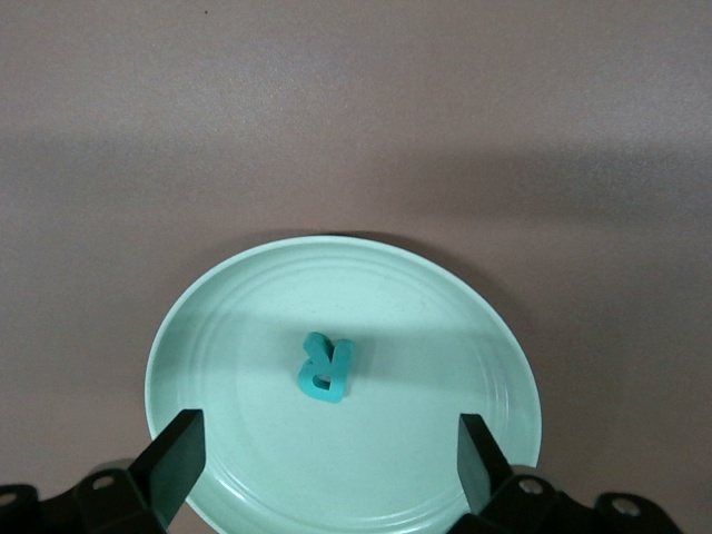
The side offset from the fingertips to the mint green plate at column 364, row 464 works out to 0.5 in to the right.
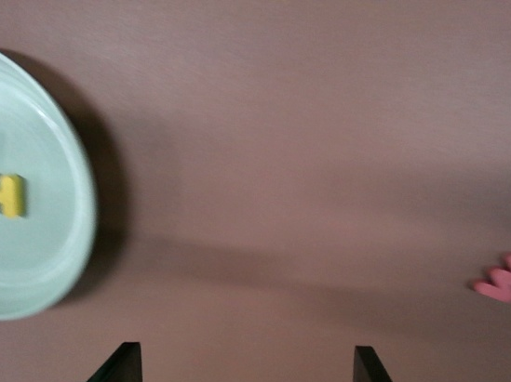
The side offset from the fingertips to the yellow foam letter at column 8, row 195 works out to 7.0 in to the left.
